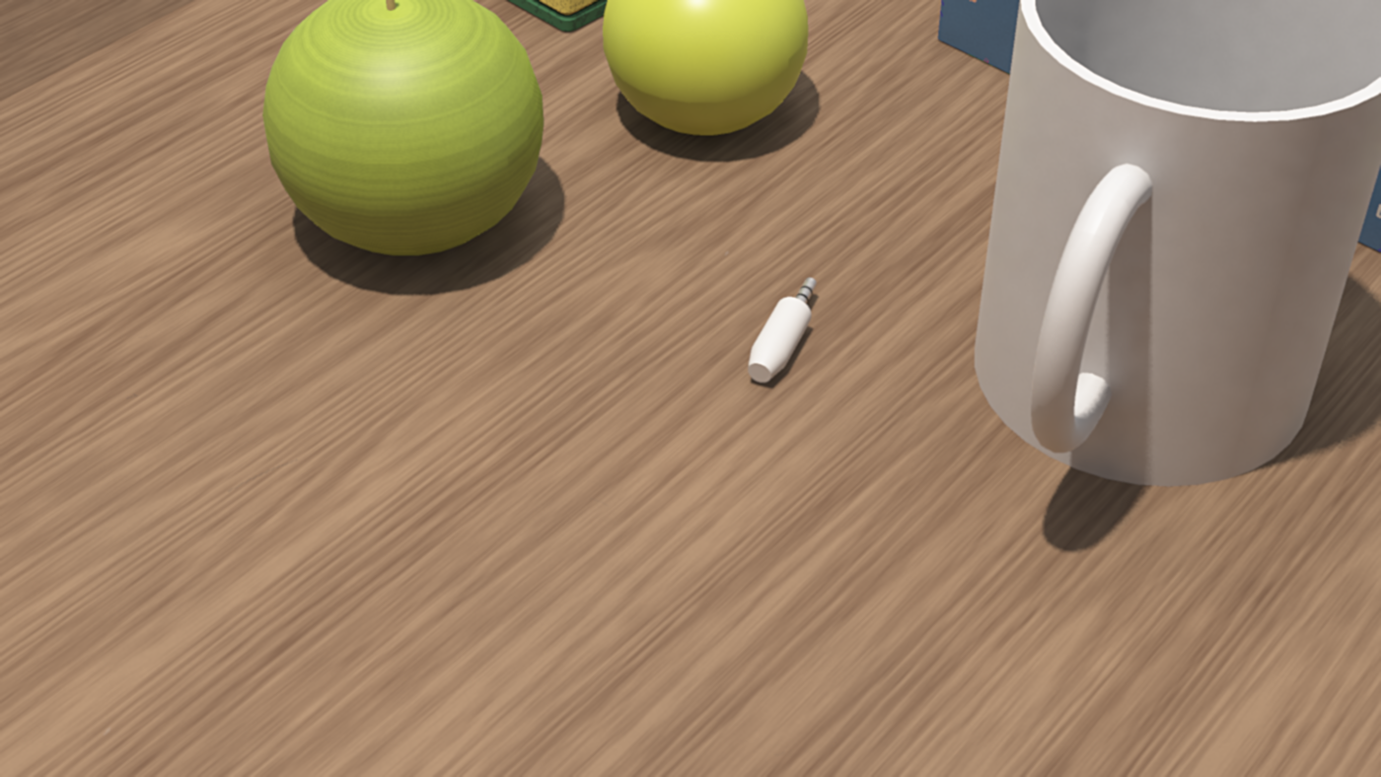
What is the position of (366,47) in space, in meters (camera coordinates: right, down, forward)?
(-0.085, -0.089, 0.500)

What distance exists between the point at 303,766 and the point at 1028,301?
20.1cm

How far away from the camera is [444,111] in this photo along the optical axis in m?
0.499

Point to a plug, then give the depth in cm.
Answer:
(781,334), 50.5 cm

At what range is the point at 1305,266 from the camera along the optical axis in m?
0.436

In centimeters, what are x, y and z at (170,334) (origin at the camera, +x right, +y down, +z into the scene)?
(-14.1, -1.5, 52.1)

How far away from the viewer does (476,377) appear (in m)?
0.508

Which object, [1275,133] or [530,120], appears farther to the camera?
[530,120]

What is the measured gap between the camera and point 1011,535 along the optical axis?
46.5 cm

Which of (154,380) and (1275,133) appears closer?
(1275,133)

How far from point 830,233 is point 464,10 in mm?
122

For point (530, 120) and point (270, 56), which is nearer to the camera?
point (530, 120)

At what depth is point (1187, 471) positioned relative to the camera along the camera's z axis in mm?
474

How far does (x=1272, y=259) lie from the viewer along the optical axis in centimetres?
43.0

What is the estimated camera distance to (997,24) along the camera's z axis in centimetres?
60.5

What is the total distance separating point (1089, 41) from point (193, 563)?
0.256m

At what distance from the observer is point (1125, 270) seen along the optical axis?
0.437 m

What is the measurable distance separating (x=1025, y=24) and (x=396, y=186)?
17.0 centimetres
